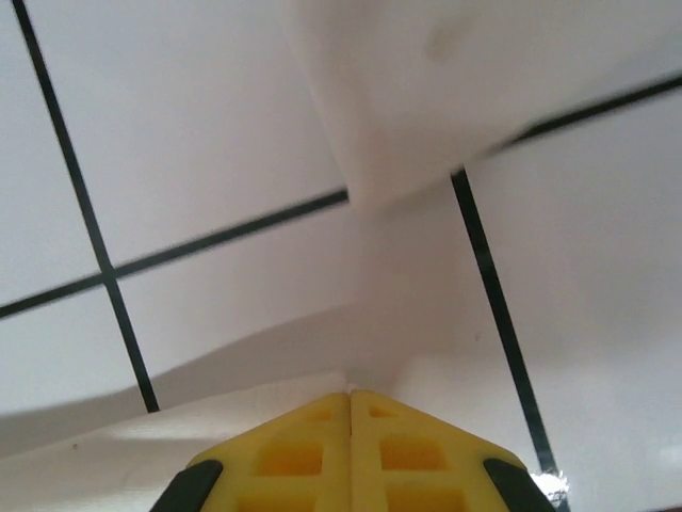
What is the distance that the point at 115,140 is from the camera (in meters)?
0.116

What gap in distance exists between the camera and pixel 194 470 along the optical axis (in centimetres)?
6.1

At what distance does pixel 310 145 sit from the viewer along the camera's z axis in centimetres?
10.9

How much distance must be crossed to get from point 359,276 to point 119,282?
0.068 meters

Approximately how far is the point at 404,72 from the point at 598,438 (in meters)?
0.099

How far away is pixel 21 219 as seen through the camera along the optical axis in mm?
122

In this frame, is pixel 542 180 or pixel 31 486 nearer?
pixel 542 180

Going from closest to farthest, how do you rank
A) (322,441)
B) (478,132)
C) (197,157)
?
(322,441) < (478,132) < (197,157)

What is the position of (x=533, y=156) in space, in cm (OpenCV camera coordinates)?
(4.7, -2.5, 10.2)

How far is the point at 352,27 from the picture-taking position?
8.5 centimetres

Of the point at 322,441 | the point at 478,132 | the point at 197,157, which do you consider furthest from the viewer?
the point at 197,157

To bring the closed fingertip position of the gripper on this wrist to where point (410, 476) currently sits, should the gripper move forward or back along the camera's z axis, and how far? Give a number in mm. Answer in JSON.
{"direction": "back", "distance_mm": 35}

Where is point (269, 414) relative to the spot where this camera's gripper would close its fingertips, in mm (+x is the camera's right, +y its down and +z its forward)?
(-22, 7, 21)

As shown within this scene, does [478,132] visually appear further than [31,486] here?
No

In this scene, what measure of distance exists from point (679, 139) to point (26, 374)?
186mm

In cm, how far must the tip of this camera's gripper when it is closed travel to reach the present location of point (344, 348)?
2.1

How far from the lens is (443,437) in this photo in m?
0.069

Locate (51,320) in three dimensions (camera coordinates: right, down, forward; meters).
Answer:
(-0.085, 0.018, 0.123)

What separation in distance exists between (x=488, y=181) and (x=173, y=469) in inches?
4.57

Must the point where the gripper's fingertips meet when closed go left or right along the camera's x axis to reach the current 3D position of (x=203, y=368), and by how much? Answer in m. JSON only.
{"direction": "left", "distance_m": 0.040}

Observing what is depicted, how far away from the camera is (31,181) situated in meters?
0.121

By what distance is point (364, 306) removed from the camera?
0.110 meters

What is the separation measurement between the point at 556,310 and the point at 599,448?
0.119 feet

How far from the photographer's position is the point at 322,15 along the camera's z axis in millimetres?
85

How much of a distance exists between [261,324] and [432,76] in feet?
0.242

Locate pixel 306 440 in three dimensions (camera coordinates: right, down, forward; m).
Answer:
(-0.006, 0.030, 0.070)

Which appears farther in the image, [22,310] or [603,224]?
[22,310]
